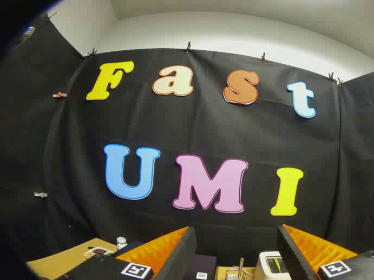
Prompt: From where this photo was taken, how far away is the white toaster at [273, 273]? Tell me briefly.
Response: Approximately 36 cm.

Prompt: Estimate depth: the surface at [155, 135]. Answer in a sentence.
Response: I'd estimate 96 cm.

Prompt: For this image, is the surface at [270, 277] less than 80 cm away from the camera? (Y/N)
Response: Y

